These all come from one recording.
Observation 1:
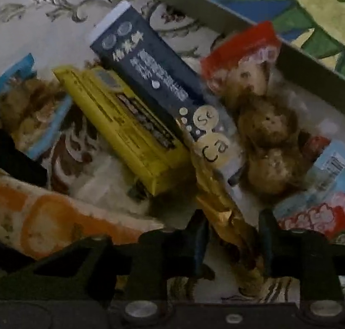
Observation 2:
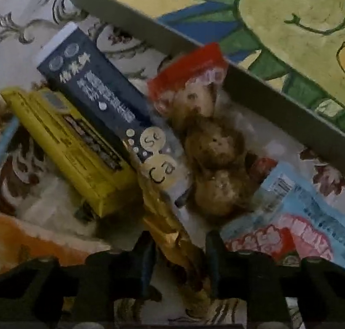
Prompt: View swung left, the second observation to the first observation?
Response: yes

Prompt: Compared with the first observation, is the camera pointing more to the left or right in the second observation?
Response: right

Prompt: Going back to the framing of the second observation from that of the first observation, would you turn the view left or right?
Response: right

